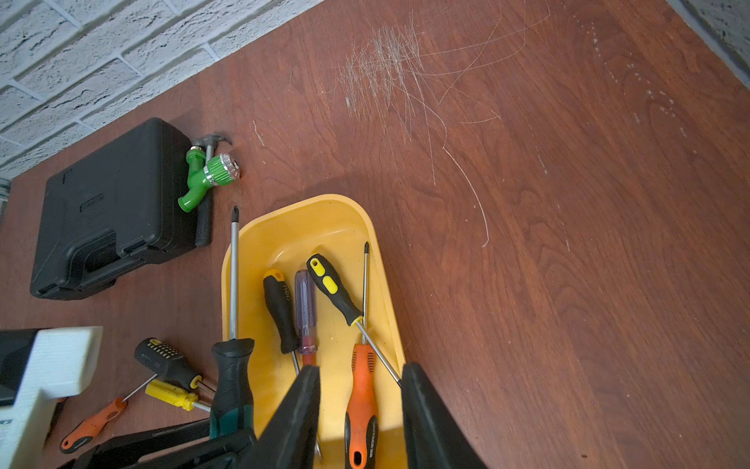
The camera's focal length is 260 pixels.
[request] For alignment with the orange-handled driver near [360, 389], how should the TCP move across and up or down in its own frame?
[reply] 0.1 in left; 5.7 in down.
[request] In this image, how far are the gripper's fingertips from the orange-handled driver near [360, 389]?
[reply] Roughly 6.8 in.
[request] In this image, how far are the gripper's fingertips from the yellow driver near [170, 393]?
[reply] Roughly 13.4 in.
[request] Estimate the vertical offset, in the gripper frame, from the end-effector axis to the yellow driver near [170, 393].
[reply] 8.4 in down.
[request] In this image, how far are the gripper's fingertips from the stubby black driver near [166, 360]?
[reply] Roughly 13.2 in.
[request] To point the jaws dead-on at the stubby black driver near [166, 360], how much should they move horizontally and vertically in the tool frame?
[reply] 9.3 in left; 7.2 in down.
